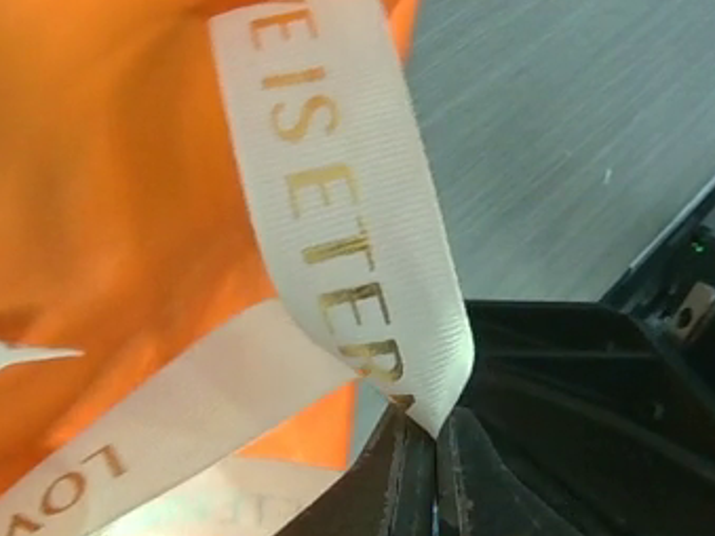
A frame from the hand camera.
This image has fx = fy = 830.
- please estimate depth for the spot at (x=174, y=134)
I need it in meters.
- Roughly 0.155 meters.
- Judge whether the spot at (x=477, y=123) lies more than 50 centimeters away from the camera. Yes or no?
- no
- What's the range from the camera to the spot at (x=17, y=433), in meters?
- 0.164 meters.
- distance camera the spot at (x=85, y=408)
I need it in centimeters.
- Around 17.6 centimeters.
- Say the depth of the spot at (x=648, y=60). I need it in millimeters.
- About 371 millimeters.
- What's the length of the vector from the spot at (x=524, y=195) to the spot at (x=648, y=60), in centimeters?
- That's roughly 9.6 centimeters.
